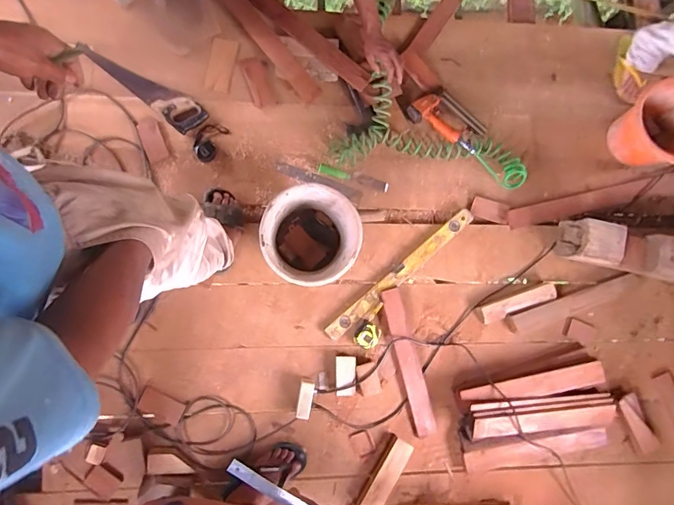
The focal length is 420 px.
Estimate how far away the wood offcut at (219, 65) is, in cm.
137.0
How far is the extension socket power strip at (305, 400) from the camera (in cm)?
126.5
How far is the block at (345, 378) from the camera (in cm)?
131.4
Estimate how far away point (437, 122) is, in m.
1.411
